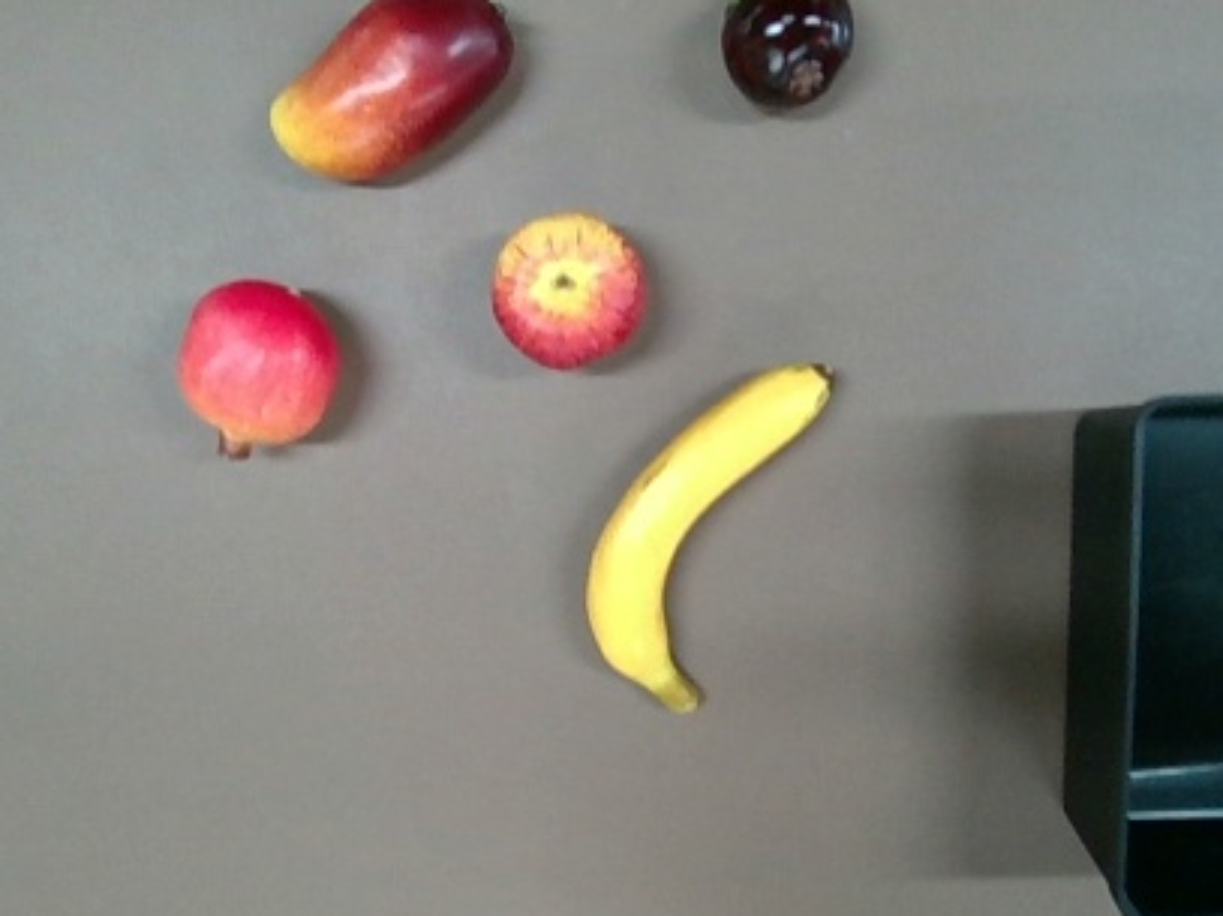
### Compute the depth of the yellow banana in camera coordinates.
57.9 cm

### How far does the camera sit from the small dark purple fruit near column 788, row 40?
52.3 cm

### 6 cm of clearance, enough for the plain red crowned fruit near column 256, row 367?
no

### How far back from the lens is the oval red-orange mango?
53.2 cm

